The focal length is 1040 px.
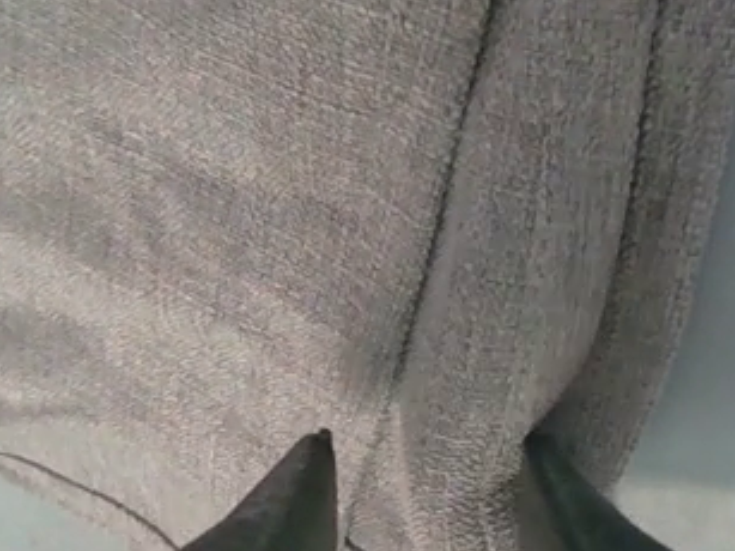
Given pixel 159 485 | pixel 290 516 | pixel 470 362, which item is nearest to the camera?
pixel 290 516

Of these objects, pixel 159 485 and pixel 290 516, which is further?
pixel 159 485

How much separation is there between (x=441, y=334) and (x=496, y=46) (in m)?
0.04

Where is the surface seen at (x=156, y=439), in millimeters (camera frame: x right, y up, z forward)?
(-41, -32, 203)

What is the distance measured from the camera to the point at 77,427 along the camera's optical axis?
21.9cm

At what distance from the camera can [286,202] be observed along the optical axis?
0.14m

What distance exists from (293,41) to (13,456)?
0.519ft

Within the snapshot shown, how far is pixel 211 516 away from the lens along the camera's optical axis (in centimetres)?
20.9

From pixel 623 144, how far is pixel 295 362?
0.234ft

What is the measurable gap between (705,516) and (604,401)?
2.5 centimetres

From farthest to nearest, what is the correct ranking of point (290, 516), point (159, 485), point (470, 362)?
1. point (159, 485)
2. point (470, 362)
3. point (290, 516)

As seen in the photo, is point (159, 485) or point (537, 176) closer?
point (537, 176)

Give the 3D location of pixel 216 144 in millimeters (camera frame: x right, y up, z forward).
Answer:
(-21, 18, 146)

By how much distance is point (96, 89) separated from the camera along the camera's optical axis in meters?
0.15

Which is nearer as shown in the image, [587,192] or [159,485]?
[587,192]

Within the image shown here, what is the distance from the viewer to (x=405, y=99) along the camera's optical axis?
12.3 centimetres

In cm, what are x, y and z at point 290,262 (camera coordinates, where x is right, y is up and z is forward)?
(-1.1, 0.2, 14.9)

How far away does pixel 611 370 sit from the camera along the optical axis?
0.13 m

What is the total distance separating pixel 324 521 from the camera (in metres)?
0.13

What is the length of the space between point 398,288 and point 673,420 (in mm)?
40

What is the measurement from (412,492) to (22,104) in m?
0.09

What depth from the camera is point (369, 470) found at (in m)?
0.17

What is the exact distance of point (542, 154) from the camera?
113 millimetres
